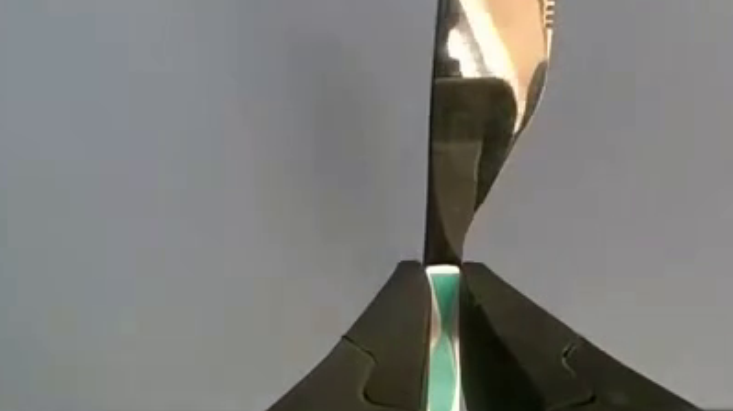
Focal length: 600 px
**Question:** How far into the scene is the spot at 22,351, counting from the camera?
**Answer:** 179 mm

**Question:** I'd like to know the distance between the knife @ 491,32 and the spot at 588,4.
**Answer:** 45 mm

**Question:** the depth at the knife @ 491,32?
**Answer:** 93 mm

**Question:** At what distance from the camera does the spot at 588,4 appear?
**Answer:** 125 mm

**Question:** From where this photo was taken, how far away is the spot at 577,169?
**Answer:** 132 mm

